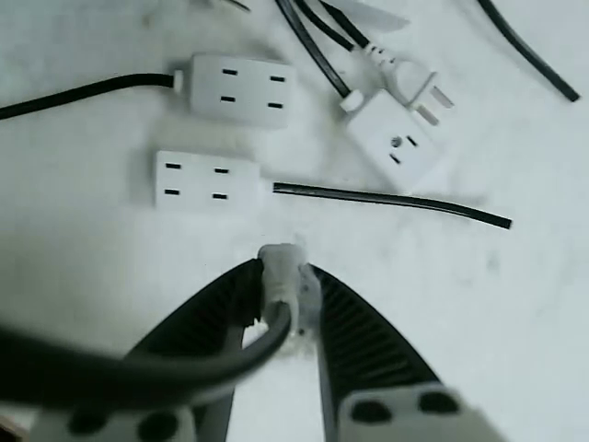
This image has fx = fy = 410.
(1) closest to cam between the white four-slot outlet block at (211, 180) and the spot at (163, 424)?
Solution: the spot at (163, 424)
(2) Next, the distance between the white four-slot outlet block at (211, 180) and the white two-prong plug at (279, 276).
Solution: 10.2 cm
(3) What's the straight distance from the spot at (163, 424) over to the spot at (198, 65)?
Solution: 15.6 cm
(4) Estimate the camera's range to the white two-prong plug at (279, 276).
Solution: 12.4 cm
